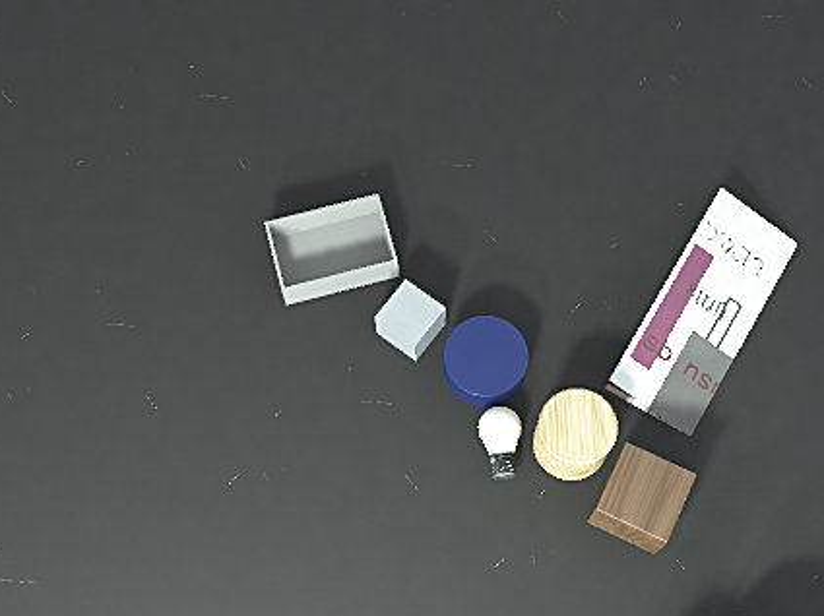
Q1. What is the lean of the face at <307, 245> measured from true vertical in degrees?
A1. About 90°

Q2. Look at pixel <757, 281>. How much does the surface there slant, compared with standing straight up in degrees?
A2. About 72°

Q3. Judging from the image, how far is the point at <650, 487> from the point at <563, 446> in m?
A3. About 0.053 m

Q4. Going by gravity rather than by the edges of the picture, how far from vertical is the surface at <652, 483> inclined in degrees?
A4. About 90°

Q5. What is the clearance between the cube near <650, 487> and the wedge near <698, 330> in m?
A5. About 0.031 m

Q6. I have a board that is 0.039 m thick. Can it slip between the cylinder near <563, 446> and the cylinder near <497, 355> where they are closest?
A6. No

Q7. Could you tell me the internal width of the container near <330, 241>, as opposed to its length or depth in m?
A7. About 0.042 m

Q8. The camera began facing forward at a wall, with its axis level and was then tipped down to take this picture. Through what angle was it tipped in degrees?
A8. About 70°

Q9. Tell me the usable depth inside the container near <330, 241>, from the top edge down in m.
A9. About 0.023 m

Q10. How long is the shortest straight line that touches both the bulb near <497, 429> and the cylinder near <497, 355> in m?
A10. About 0.004 m

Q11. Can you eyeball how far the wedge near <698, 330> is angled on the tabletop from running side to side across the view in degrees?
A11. About 59°

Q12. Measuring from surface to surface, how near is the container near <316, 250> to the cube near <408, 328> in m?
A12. About 0.014 m

